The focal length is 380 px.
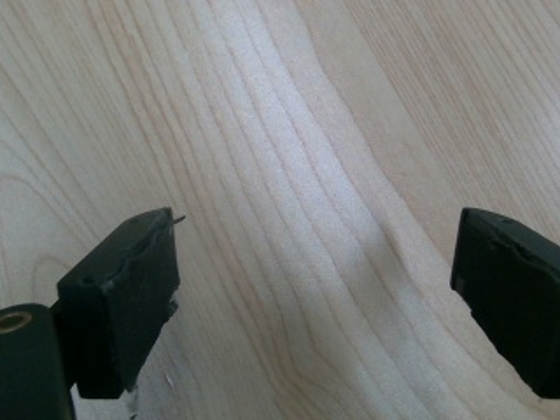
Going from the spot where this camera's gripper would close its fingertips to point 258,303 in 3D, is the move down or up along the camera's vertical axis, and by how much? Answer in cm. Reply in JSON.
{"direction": "down", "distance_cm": 2.4}

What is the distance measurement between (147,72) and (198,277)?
0.071 m

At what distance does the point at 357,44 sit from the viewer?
137mm

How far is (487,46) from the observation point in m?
0.141

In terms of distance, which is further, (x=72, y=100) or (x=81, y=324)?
(x=72, y=100)

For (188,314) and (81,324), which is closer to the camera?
(81,324)

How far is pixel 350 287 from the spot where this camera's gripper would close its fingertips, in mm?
26

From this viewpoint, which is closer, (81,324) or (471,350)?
(81,324)

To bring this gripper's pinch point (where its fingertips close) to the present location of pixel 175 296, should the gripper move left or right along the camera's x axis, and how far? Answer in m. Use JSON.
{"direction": "left", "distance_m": 0.043}

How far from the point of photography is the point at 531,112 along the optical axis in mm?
139

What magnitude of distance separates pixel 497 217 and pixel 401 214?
4.5 centimetres

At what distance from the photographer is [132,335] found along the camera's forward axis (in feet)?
0.236

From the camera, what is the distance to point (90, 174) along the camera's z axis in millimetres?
124

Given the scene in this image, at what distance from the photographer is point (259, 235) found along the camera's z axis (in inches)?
4.93

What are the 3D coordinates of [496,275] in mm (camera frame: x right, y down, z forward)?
(46, 14, 79)

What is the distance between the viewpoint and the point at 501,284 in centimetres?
7.8

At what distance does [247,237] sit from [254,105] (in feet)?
0.148

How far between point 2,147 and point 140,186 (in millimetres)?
46

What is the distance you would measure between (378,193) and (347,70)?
0.149 feet

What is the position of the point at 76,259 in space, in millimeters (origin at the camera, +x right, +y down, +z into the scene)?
(-64, 16, 120)

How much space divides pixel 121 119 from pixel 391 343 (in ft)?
0.379

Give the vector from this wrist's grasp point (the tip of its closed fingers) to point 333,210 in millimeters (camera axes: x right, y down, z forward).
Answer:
(8, -6, 16)

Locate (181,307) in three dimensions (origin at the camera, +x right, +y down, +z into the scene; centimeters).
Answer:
(-3.1, 3.1, 12.0)

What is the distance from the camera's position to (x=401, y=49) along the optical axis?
138mm

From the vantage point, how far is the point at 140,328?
75mm
